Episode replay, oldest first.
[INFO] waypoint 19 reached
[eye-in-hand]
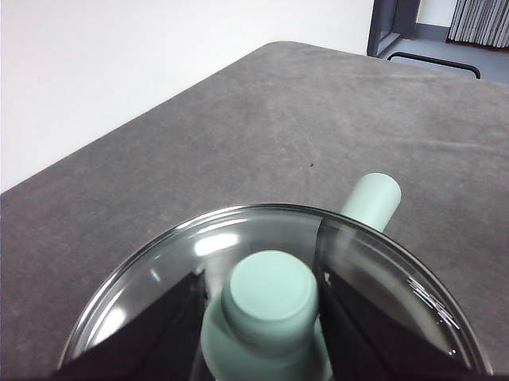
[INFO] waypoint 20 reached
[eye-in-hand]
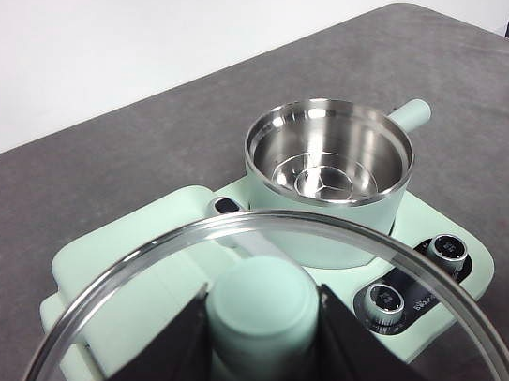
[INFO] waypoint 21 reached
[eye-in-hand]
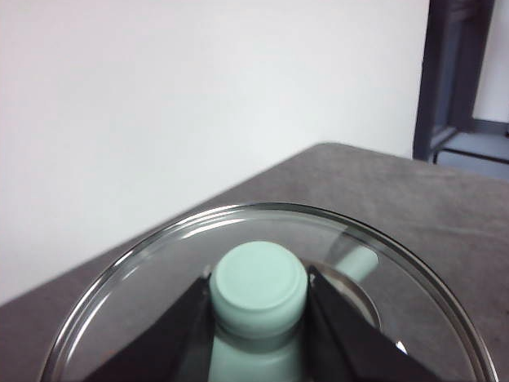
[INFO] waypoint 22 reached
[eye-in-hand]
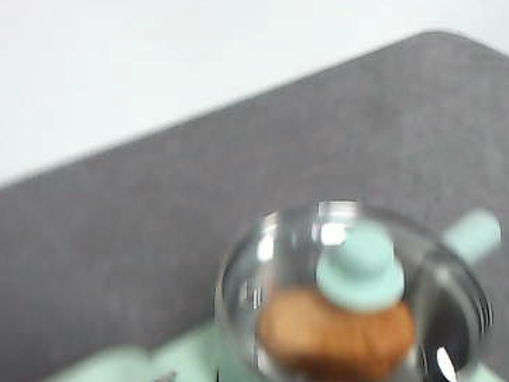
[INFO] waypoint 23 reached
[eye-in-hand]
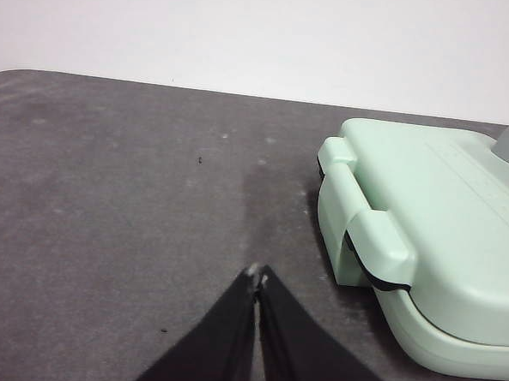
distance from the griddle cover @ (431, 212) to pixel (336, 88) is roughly 50 cm
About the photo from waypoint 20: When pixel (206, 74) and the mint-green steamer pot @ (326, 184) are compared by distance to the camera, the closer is the mint-green steamer pot @ (326, 184).
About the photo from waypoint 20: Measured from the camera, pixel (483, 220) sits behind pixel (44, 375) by 37 cm.
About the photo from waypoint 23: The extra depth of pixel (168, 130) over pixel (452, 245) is 30 cm.
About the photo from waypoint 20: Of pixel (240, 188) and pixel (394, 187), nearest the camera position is pixel (394, 187).
